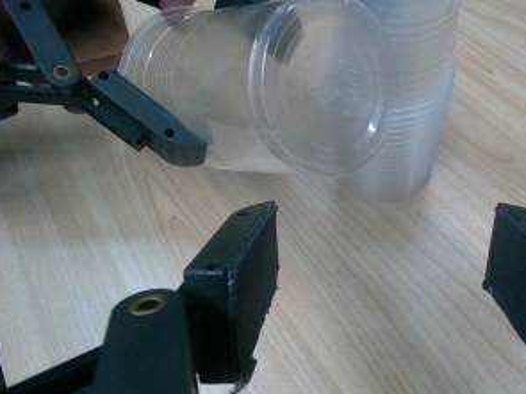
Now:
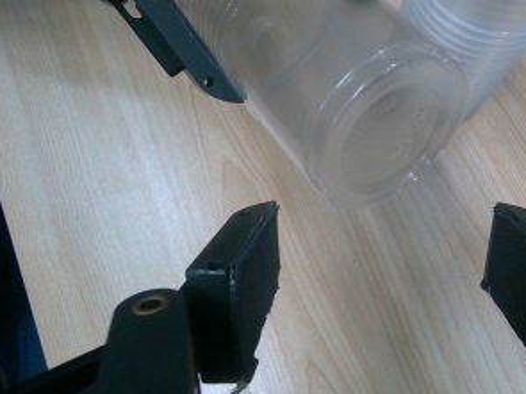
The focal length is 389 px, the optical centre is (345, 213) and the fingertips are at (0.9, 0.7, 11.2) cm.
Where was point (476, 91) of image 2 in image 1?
[420, 159]
